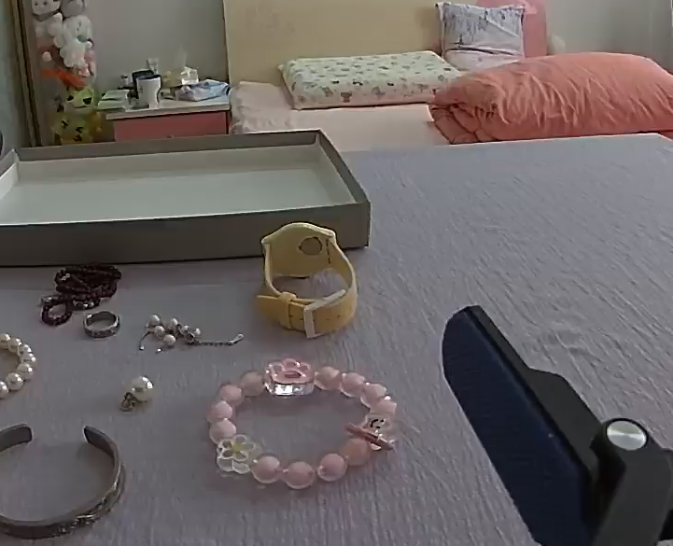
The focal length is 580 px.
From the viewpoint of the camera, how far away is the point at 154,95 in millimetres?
2057

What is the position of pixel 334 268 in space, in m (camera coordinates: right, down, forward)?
(-0.001, -0.003, 0.368)

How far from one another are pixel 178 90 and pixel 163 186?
1.774m

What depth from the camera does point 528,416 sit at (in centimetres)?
8.5

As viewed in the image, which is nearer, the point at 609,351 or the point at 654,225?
the point at 609,351

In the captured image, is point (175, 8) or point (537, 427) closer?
point (537, 427)

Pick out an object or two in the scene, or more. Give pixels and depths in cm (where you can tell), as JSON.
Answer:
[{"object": "bed", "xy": [469, 96], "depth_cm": 150.3}, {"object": "empty grey tray", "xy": [151, 245], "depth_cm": 38.6}, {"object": "cuff", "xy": [49, 481], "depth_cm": 21.7}, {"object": "pink bead bracelet", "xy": [302, 423]}]

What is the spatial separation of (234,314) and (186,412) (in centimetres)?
8.9

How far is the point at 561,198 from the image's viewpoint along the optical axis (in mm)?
503

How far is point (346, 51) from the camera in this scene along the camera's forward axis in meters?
2.314

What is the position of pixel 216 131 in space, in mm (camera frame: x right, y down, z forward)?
(-449, -531, 2083)

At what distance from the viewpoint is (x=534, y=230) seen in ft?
1.459

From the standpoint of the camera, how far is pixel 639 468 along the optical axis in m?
0.069

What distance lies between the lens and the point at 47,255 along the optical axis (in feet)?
1.229

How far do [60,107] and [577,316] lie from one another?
222.1 centimetres

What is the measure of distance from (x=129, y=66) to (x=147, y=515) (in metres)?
2.372

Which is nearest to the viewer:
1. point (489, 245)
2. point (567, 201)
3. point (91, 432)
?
point (91, 432)

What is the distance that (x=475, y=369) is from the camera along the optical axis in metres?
0.103
